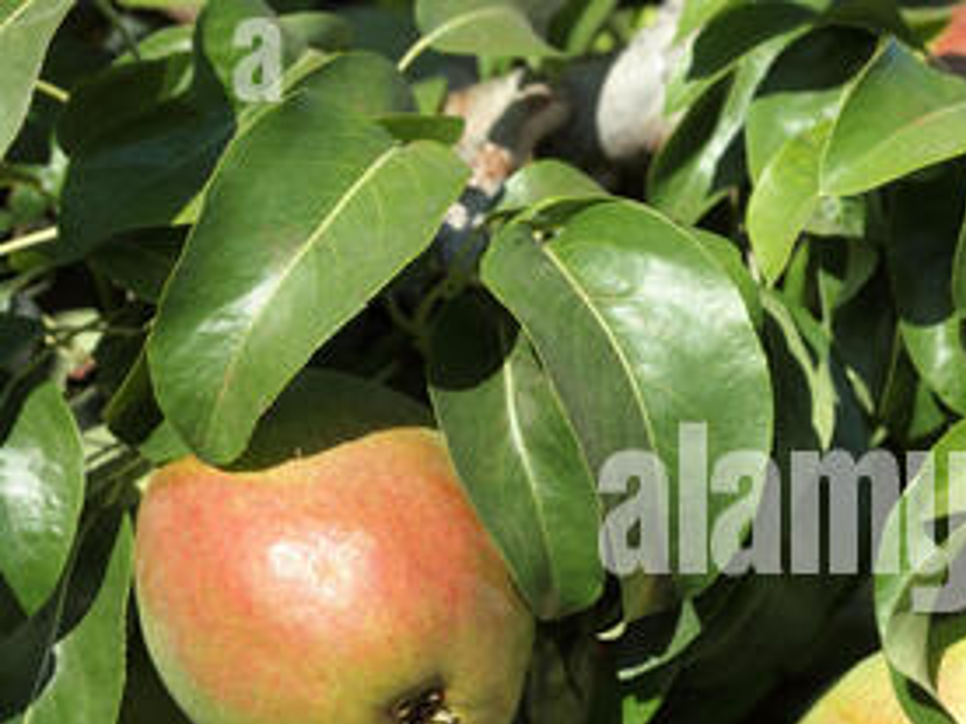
how far away is the shaded leaf @ (288, 260) from the camera in this shot Answer: 0.615 meters
Tell me how far into the scene the spot at pixel (320, 697) sits, measured from the camera. Answer: 0.623 meters
What's the camera depth reading for the green leaf @ (645, 362)? Answer: 0.629 meters
What depth does the camera see the spot at pixel (747, 92) at? Answer: 0.692 meters
depth from camera for the spot at pixel (299, 316) Answer: 0.610 meters
Find the depth of the spot at pixel (166, 194). Answer: 0.636 meters
